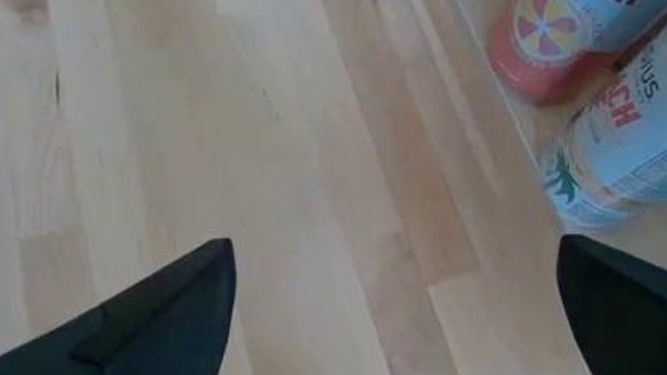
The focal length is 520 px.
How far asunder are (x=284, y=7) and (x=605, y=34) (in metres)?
0.317

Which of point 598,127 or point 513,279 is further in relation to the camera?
point 513,279

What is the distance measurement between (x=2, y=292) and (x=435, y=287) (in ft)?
1.036

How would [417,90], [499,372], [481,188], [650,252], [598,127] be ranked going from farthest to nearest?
[417,90]
[481,188]
[499,372]
[650,252]
[598,127]

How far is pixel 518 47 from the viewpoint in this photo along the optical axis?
0.262 m

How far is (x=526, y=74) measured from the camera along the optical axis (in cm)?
27.3

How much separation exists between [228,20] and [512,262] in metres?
0.321

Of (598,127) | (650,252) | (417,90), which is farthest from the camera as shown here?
(417,90)

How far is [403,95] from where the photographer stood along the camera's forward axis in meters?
0.455

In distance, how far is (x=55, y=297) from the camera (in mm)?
380

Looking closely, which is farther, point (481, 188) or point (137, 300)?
point (481, 188)

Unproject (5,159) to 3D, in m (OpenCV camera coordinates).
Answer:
(-0.256, -0.022, 0.414)

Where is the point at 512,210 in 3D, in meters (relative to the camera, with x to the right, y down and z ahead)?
(0.146, 0.019, 0.423)

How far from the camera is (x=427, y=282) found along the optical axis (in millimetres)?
399

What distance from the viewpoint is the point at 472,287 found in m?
0.400

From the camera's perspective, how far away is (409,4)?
489mm

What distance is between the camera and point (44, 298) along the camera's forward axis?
0.379 m

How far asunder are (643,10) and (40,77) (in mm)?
438

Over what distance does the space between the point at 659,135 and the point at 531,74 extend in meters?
0.097

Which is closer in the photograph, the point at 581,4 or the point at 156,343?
the point at 156,343

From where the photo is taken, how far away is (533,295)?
15.77 inches

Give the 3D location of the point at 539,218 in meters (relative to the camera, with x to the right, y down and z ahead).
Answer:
(0.169, 0.025, 0.422)

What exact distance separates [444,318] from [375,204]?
102mm
